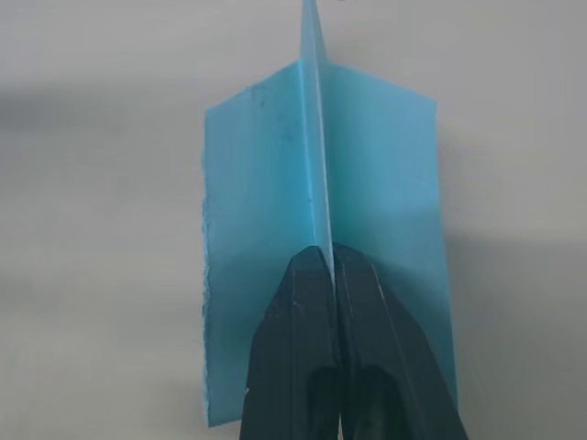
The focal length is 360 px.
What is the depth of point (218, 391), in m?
0.089
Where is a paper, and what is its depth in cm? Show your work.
Position in the image: (284, 192)
Opposite edges: (203, 216), (438, 200)
Size in the image = √((438 − 203)² + (216 − 200)²) = 236 px
Real size ≈ 6.6 cm
Distance = focal length × real size ÷ size in the image = 360 × 6.6 ÷ 236 = 10.1 cm
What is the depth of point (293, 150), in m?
0.109
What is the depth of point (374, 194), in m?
0.100
